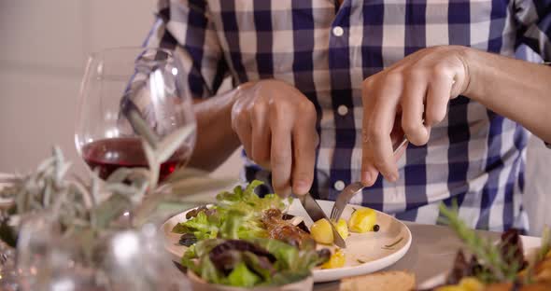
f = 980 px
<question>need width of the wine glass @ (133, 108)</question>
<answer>About 4.2 inches.</answer>
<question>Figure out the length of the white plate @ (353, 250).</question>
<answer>About 9.9 inches.</answer>
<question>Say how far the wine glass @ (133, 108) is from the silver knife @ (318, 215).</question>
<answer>About 12.7 inches.</answer>
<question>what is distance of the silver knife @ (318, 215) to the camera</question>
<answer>About 42.7 inches.</answer>
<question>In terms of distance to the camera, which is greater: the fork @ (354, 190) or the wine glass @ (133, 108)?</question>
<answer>The fork.</answer>
